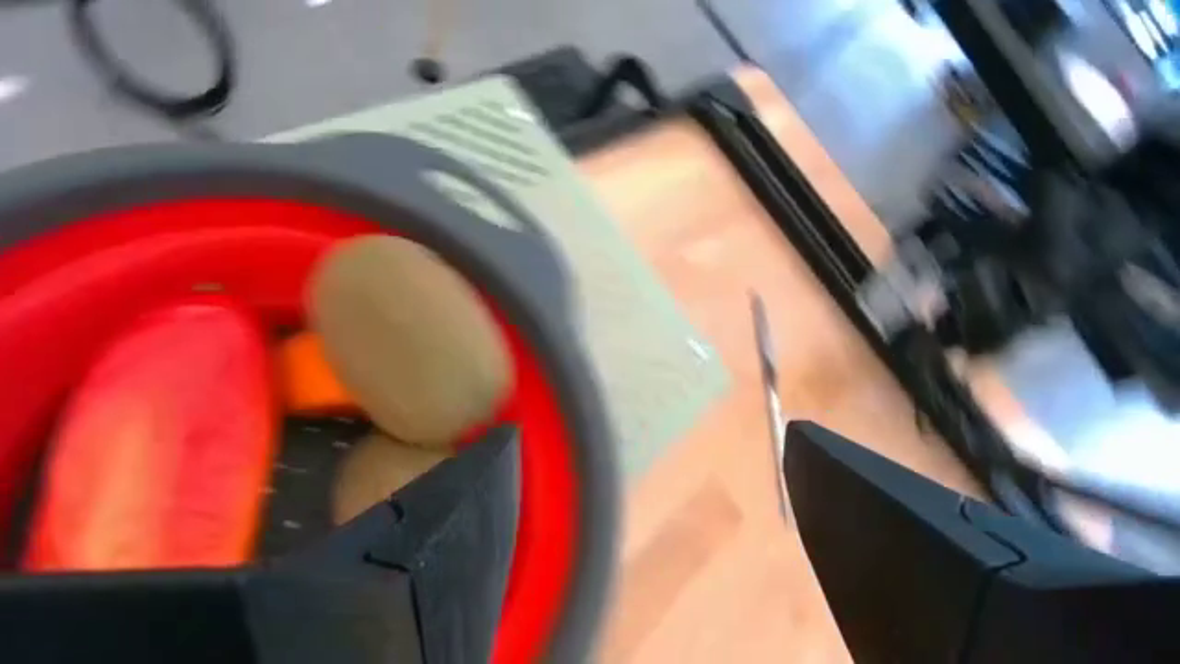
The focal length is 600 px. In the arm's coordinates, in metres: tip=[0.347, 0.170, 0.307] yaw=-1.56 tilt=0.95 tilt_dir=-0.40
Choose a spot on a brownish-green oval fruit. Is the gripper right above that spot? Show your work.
Brownish-green oval fruit: pixel (415, 351)
Spot straight below the gripper: (355, 590)
Offset right in the picture ≈ -0.030 m (as if seen from straight overhead; perspective puts the point's pixel right of the landing spot)
Offset up in the picture ≈ 0.046 m
Picture right, in the arm's axes = (cos(yaw), sin(yaw)) = (cos(-1.56), sin(-1.56)) = (0.011, -1.000)
Picture up, in the arm's axes = (-sin(yaw), cos(yaw)) = (1.000, 0.011)
Move = offset right · picture right + offset up · picture up = -0.030 · (0.011, -1.000) + 0.046 · (1.000, 0.011) = (0.046, 0.031) m
Goal = tip + move = (0.347, 0.170) + (0.046, 0.031) = (0.393, 0.201) m
Length of the move = √(0.046² + 0.031²) = 0.055 m
Lined up (within 0.02 m)? 0.055 ≥ 0.02, so no
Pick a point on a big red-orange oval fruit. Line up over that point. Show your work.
Big red-orange oval fruit: pixel (161, 445)
Spot straight below the gripper: (355, 590)
Offset right in the picture ≈ -0.087 m
Offset up in the picture ≈ 0.015 m
Picture right, in the arm's axes = (cos(yaw), sin(yaw)) = (cos(-1.56), sin(-1.56)) = (0.011, -1.000)
Picture up, in the arm's axes = (-sin(yaw), cos(yaw)) = (1.000, 0.011)
Move = offset right · picture right + offset up · picture up = -0.087 · (0.011, -1.000) + 0.015 · (1.000, 0.011) = (0.014, 0.087) m
Goal = tip + move = (0.347, 0.170) + (0.014, 0.087) = (0.361, 0.257) m
Length of the move = √(0.014² + 0.087²) = 0.088 m
Lined up before the move (within 0.02 m)? 0.088 ≥ 0.02, so no
